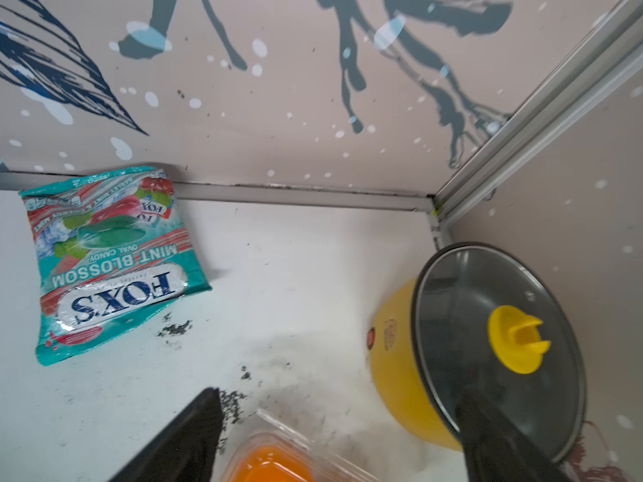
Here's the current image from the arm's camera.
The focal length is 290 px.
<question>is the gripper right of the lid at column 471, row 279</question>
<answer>No</answer>
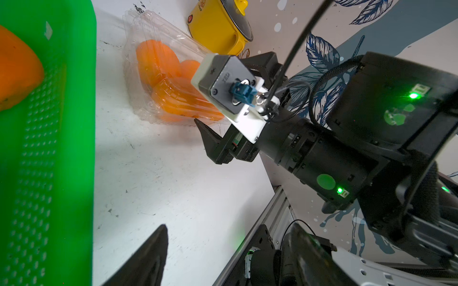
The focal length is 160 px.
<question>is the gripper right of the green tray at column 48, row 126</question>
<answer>Yes</answer>
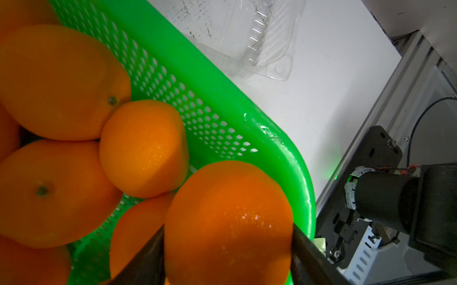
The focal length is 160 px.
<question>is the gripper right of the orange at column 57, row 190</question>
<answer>Yes</answer>
